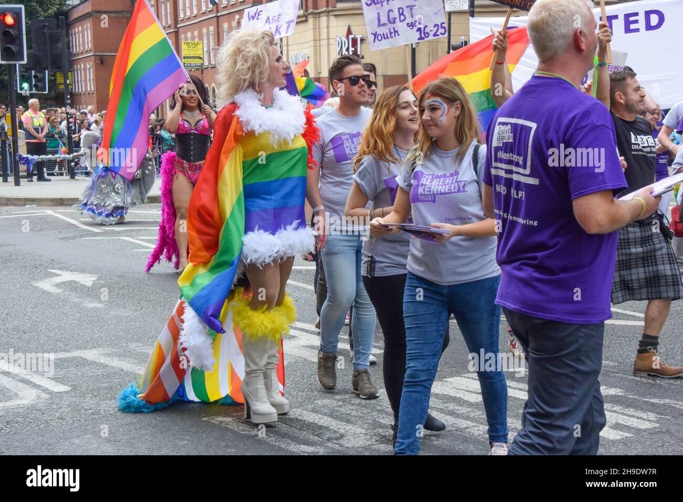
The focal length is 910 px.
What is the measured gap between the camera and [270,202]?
499cm

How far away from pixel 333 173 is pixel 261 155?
3.14ft

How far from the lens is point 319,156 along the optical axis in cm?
578

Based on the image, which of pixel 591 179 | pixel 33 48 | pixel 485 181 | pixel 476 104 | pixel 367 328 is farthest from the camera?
pixel 33 48

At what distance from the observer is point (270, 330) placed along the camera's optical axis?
4969mm

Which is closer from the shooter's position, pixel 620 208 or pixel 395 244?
pixel 620 208

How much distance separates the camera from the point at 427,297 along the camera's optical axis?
4094 millimetres

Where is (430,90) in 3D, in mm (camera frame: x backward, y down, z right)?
(-4184, -738, 409)

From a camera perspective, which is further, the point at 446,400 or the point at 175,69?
the point at 175,69

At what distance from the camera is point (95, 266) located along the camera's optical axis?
1059 centimetres

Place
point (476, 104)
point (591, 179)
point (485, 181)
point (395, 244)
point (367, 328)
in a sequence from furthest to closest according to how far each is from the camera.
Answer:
point (476, 104) > point (367, 328) > point (395, 244) > point (485, 181) > point (591, 179)

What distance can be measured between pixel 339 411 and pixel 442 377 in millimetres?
932

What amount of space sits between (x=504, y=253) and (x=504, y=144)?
1.27ft

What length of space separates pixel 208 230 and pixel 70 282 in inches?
203

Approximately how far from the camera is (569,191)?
3.00 metres

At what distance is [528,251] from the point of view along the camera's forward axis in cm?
315

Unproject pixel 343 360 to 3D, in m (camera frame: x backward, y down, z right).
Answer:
(-6.25, 0.75, 0.01)

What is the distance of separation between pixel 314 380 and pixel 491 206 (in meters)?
2.59

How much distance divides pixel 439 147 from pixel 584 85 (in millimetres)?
2881

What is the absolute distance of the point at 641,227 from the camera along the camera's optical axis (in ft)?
19.6

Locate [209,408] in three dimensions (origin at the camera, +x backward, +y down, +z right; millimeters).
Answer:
(-5316, 922, -772)

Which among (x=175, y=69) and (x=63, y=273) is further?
(x=63, y=273)

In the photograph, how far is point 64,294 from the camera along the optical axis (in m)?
8.89
